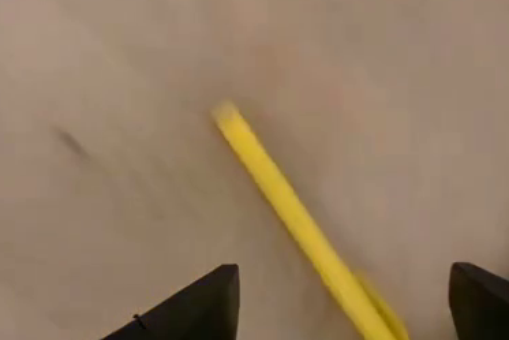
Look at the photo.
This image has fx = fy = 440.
What's the horizontal offset of the yellow highlighter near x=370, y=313 from the tool tip in this view, in millimetres?
=> 18 right
Give the along-axis distance from the fingertip plane to the yellow highlighter. Measure in millimetres.
=> 60
Tell me whether the yellow highlighter is above or below the gripper axis in the wrist view, and how far. Measure in millimetres.
=> 50 down
